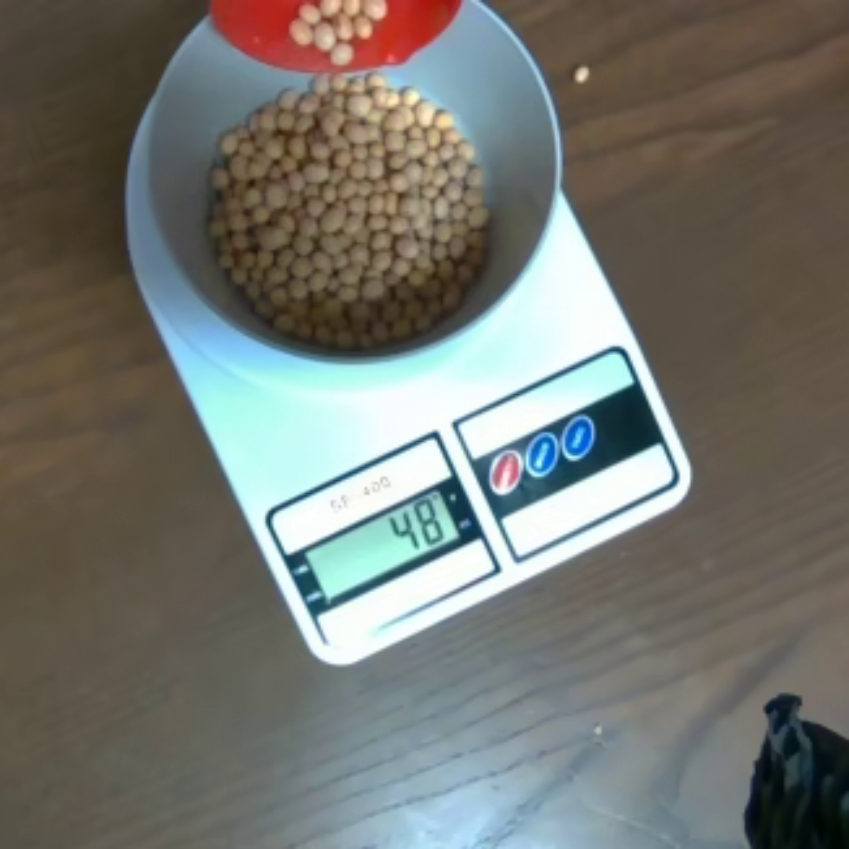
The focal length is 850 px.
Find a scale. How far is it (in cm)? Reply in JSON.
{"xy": [441, 464], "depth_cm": 29.9}
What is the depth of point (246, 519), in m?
0.317
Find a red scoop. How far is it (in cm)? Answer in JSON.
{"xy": [272, 50], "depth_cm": 21.6}
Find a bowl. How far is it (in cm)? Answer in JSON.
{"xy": [475, 74], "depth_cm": 26.4}
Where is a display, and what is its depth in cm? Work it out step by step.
Location: (404, 535)
Endpoints: (315, 577), (449, 513)
Apparent size = sqrt((449 - 315)^2 + (577 - 513)^2) = 148 px
True size ≈ 5.2 cm
Depth = focal length * true size / apparent size = 850 * 5.2 / 148 = 29.9 cm
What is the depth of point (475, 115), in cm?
27.5
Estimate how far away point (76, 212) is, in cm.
32.3
